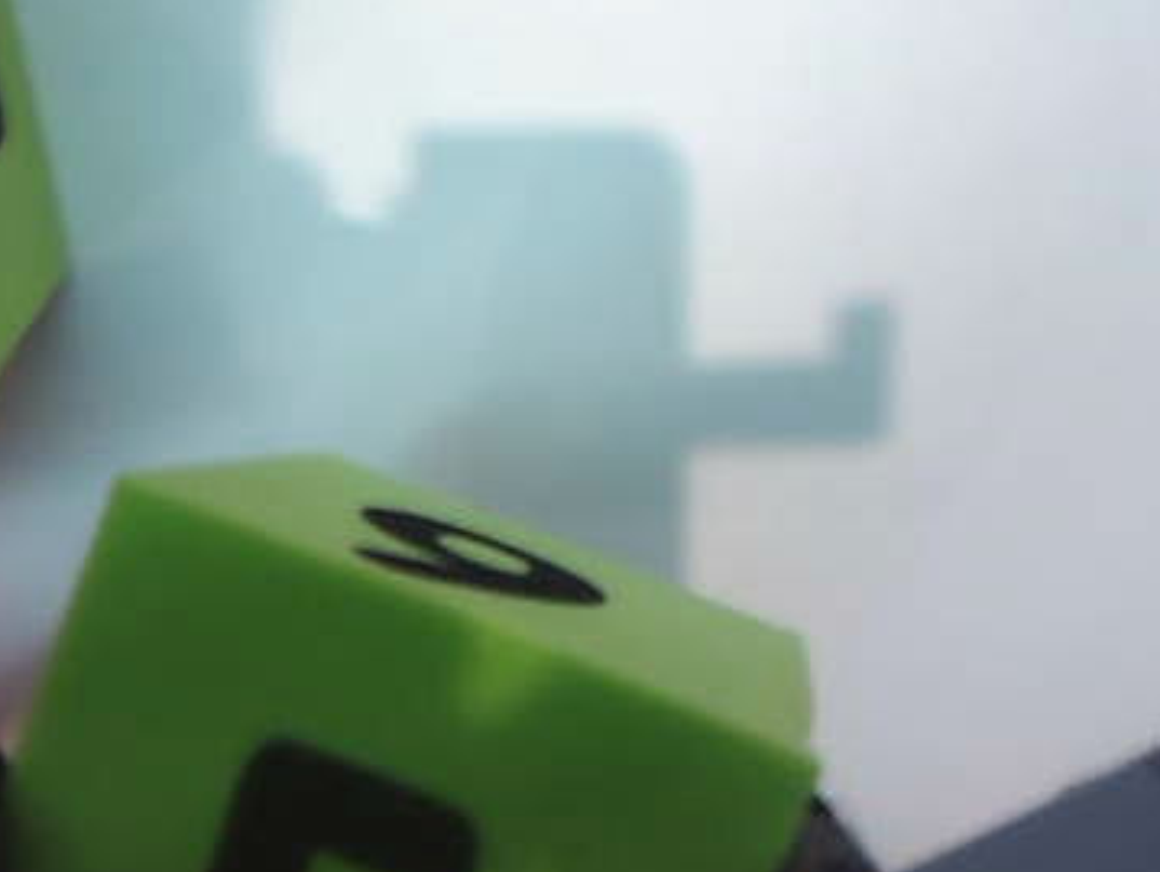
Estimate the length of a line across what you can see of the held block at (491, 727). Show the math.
True span ≈ 5.3 cm
Opposite edges: (27, 727), (811, 727)
Span in the image = 811 - 27 = 784 px
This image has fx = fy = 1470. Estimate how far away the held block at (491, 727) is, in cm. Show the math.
Depth = focal length · true span / span in the image = 1470 · 5.3 / 784 = 9.9 cm
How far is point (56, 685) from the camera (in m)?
0.099
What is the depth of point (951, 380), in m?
0.179
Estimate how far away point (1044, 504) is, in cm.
18.5
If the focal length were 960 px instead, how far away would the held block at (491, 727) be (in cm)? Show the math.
Depth = focal length · true span / span in the image = 960 · 5.3 / 784 = 6.5 cm
